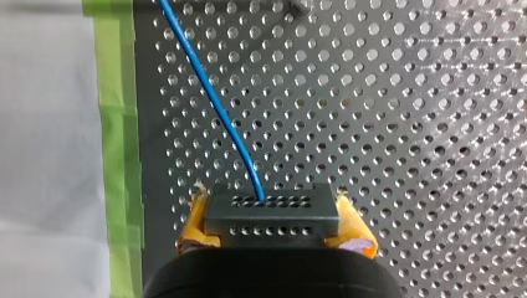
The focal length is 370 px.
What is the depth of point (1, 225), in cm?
46.1
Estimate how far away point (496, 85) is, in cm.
30.3
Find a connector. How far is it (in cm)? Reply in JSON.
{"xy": [271, 207], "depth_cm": 11.7}
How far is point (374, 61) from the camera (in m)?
0.315
